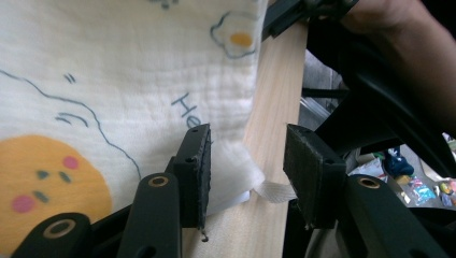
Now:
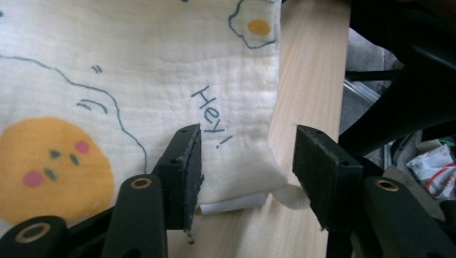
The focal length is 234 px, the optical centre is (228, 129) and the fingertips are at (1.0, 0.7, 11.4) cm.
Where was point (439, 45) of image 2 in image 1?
[377, 76]
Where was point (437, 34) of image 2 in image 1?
[375, 66]
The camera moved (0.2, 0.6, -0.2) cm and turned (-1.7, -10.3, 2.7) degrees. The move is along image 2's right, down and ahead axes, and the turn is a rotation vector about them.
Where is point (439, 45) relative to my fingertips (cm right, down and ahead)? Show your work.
In image 1: (377, 76)
Lens distortion: small
Without the rotation = (377, 76) rotated by (1.7, 10.3, -2.7) degrees = (443, 51)
Disparity in y = 51 - 45 = 6 px, too small to triangulate
Depth by eye ~ 22.7 cm
Right of the camera ~ 20.7 cm
Down from the camera ~ -8.2 cm
Offset = (right, down, depth) - fingertips = (20.7, -8.2, 22.7) - (1.0, 0.7, 11.4) = (19.7, -8.9, 11.3) cm
Between the fingers? no
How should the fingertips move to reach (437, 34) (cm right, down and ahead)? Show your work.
In image 1: (375, 66)
Lens distortion: small
Without the rotation = (375, 66) rotated by (1.7, 10.3, -2.7) degrees = (440, 40)
Disparity in y = 40 - 34 = 6 px, too small to triangulate
Depth by eye ~ 23.6 cm
Right of the camera ~ 21.3 cm
Down from the camera ~ -9.6 cm
Offset = (right, down, depth) - fingertips = (21.3, -9.6, 23.6) - (1.0, 0.7, 11.4) = (20.3, -10.3, 12.2) cm
Between the fingers? no
